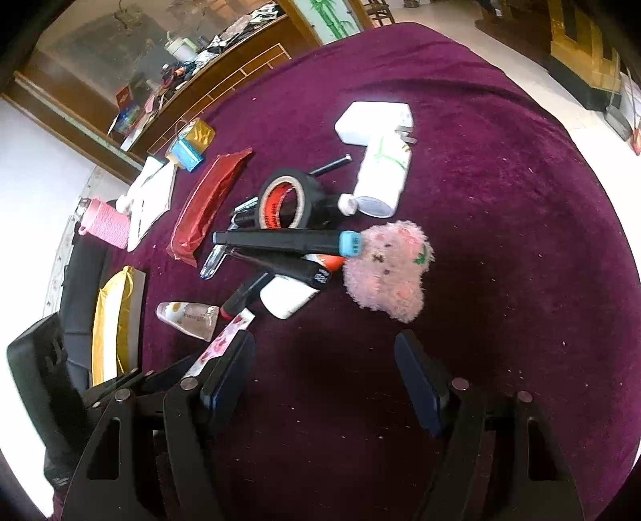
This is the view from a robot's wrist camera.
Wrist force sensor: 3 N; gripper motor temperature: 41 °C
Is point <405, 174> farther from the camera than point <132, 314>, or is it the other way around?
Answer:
Point <132, 314>.
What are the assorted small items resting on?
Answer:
A dark purple cloth-covered table
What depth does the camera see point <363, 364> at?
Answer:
144 mm.
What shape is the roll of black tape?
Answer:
Round, like a ring
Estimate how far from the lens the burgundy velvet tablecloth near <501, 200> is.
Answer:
132 mm.
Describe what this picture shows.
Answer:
A robot gripper is over a table with a dark purple cloth, which holds a cluster of items including a roll of black tape, a fluffy pink object, a white bottle and a red packet.
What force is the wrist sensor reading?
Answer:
The wrist force sensor reads 3 N.
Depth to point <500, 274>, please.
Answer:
121 mm.
